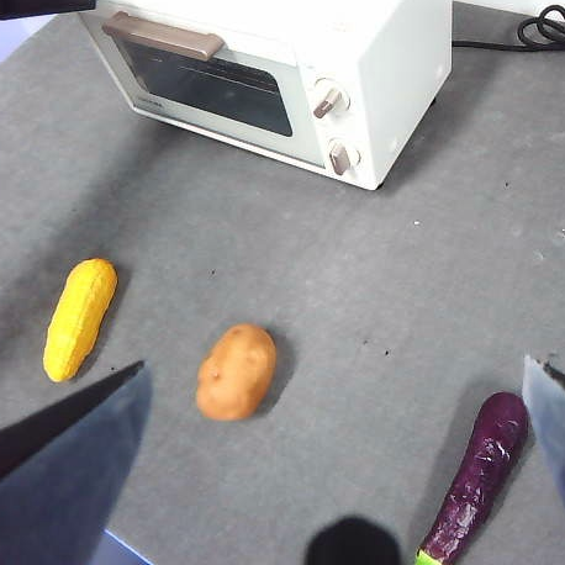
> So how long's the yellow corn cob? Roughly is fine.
13 cm
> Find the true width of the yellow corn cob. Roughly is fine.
4 cm
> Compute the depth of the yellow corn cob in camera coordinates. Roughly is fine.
58 cm
